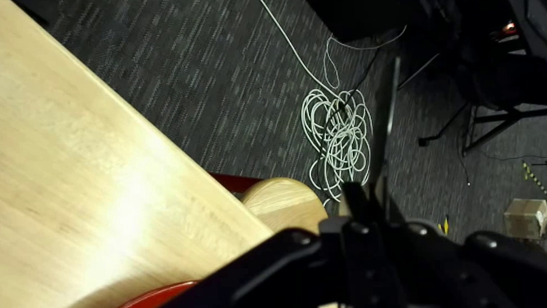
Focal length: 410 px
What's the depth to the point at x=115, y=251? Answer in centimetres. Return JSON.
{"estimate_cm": 29.5}

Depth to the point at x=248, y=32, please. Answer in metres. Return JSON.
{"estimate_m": 1.782}

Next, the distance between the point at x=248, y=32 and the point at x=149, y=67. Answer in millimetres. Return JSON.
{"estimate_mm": 522}

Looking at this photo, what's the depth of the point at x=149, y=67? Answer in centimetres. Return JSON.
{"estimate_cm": 143.6}

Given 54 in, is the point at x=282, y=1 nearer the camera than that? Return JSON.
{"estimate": false}

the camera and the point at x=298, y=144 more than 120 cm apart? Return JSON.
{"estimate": true}

